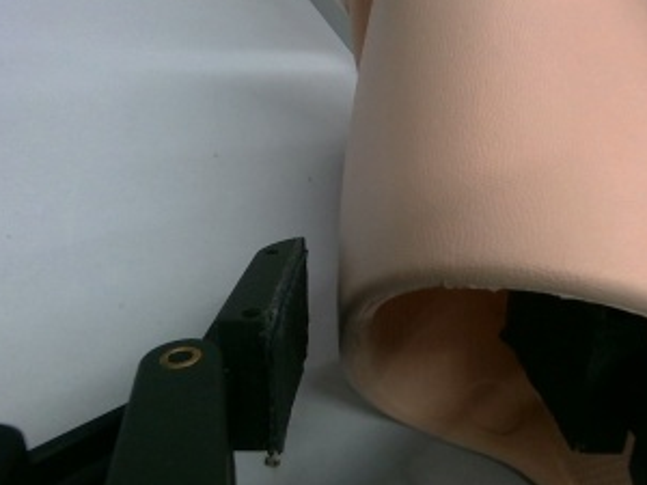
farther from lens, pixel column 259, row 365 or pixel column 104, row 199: pixel column 104, row 199
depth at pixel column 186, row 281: 12.8 centimetres
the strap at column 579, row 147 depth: 6.1 centimetres
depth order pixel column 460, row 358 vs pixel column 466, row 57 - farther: pixel column 460, row 358
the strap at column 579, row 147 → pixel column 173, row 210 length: 11.2 centimetres
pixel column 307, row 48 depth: 22.0 centimetres
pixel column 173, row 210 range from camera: 14.1 centimetres
